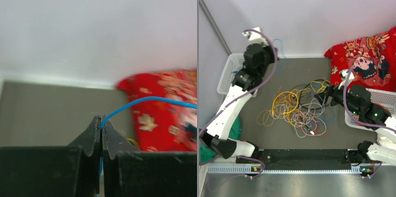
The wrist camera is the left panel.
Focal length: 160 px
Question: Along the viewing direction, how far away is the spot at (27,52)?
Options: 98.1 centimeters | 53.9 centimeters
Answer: 53.9 centimeters

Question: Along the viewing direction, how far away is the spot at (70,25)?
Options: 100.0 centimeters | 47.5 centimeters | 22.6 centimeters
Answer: 47.5 centimeters

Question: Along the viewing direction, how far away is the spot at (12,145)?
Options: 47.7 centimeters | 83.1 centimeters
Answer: 47.7 centimeters

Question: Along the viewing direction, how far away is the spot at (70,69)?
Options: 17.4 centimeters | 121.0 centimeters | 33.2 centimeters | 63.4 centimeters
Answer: 63.4 centimeters

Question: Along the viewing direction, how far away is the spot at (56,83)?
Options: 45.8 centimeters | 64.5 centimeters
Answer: 64.5 centimeters

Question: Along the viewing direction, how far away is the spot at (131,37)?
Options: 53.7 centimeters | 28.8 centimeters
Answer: 53.7 centimeters

